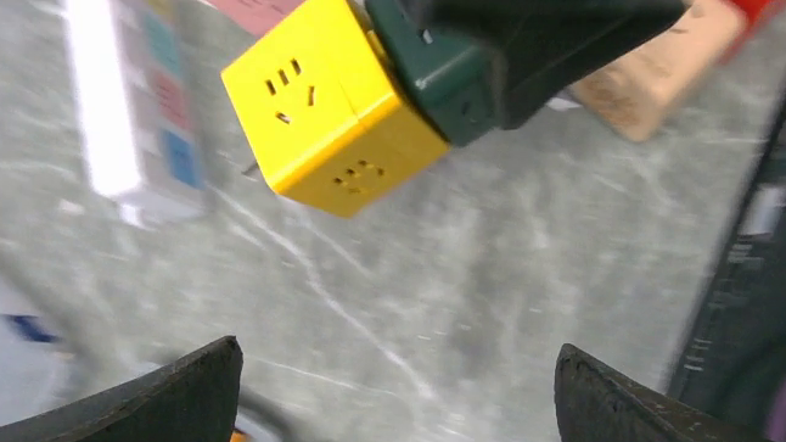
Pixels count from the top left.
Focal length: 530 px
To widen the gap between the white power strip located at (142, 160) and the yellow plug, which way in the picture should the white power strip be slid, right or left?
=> left
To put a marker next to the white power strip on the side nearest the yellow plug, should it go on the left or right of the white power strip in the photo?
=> right
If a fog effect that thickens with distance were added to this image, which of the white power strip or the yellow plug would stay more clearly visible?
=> the yellow plug
